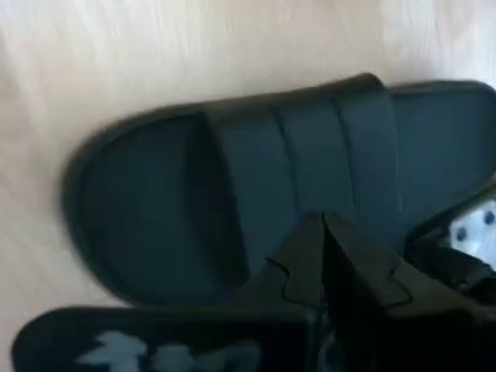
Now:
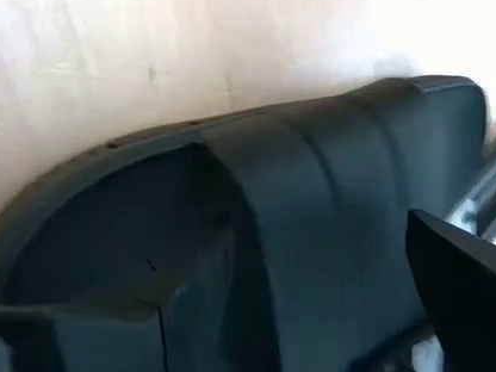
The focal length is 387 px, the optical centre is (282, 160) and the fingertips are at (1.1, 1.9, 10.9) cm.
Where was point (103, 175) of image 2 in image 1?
[139, 124]
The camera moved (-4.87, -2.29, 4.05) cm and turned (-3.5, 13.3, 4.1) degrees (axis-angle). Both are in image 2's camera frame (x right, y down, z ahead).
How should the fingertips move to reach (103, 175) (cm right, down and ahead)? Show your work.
Match in image 1: (139, 124)
Lens distortion: small
Corrected for the turn = (139, 124) rotated by (3.5, -13.3, -4.1) degrees = (20, 109)
Disparity in x = 20 - 103 = -83 px
Pixels from centre = 20 - 282 = -262 px
Depth = (focal length · move right - pixels from centre · move ahead) / disparity = (387 · (-4.87) - (-262) · 4.05) / (-83) = (-1884.69 - (-1061.1)) / (-83) = -823.59 / (-83) = 9.9 cm
Right of the camera = (x - centre x) · depth / focal length = (103 - 282) · 9.9 / 387 = -4.6 cm
Down from the camera = (y - centre y) · depth / focal length = (175 - 160) · 9.9 / 387 = 0.4 cm
From the fingertips = (right, down, depth) - fingertips = (-4.6, 0.4, 9.9) - (1.1, 1.9, 10.9) = (-5.7, -1.5, -1.0) cm
Between the fingers? no
